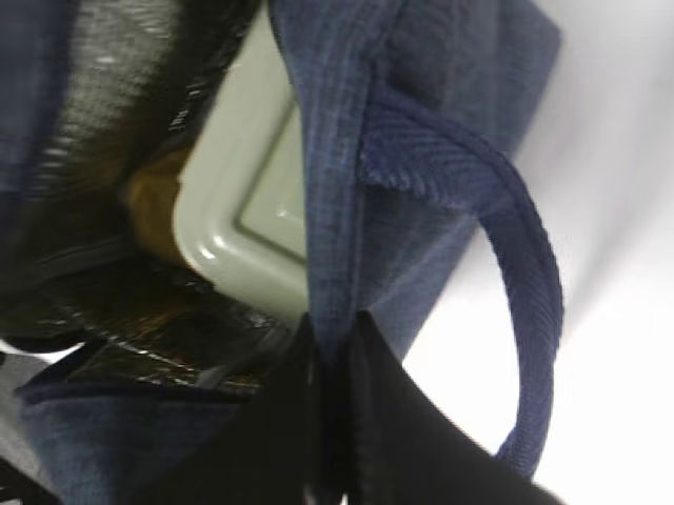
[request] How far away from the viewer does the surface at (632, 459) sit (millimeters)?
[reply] 239 mm.
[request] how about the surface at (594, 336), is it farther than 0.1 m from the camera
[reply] Yes.
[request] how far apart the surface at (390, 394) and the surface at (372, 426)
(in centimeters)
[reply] 1.0 cm.
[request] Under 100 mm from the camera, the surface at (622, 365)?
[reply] No.
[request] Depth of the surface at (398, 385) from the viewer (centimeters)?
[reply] 8.5 cm.
